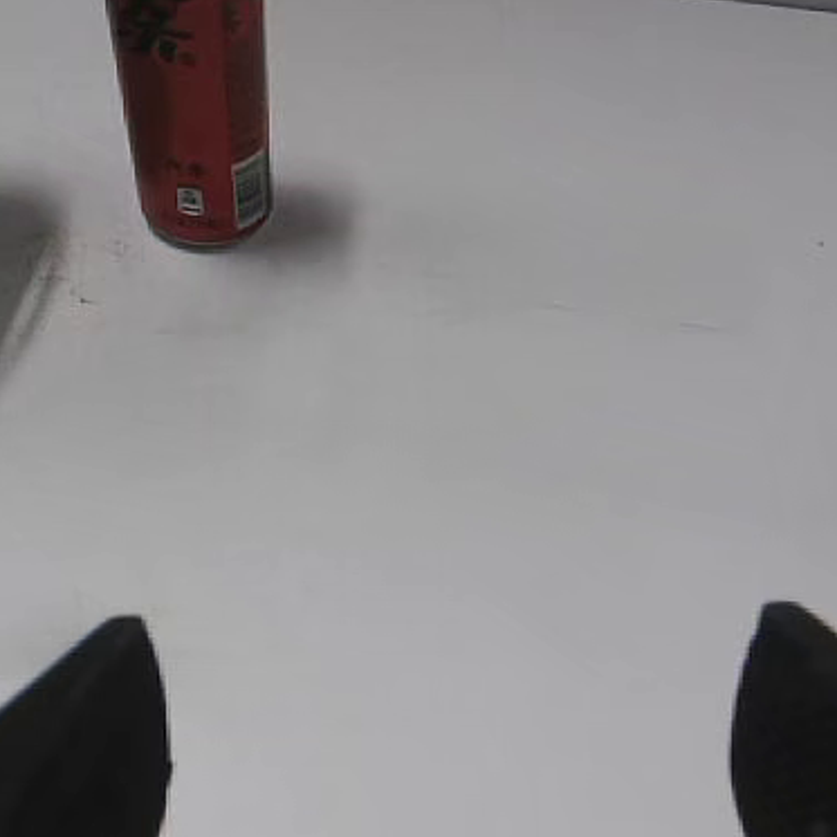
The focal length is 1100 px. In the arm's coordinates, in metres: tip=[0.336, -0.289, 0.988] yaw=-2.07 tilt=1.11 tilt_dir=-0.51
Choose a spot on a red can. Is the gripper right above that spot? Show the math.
Red can: at (187, 30)
Going straight down, the gripper lands: below the image
Offset right in the image ~ -0.087 m
Offset up in the image ~ 0.307 m
Image right, in the arm's axes = (cos(yaw), sin(yaw)) = (cos(-2.07), sin(-2.07)) = (-0.479, -0.878)
Image up, in the arm's axes = (-sin(yaw), cos(yaw)) = (0.878, -0.479)
Move = offset right * image right + offset up * image up = -0.087 * (-0.479, -0.878) + 0.307 * (0.878, -0.479) = (0.311, -0.071) m
New position = tip + move = (0.336, -0.289) + (0.311, -0.071) = (0.647, -0.360) m
Distance to move = sqrt(0.311**2 + (-0.071)**2) = 0.319 m
Lined up (within 0.02 m)? 0.319 >= 0.02, so no
